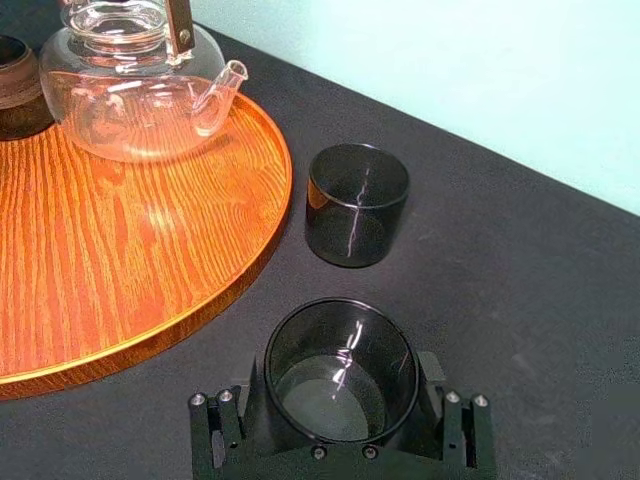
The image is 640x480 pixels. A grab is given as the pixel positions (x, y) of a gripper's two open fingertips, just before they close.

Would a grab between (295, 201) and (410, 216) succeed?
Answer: Yes

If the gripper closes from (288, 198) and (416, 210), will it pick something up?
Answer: Yes

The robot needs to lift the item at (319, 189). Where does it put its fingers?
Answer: [[292, 193], [415, 217]]

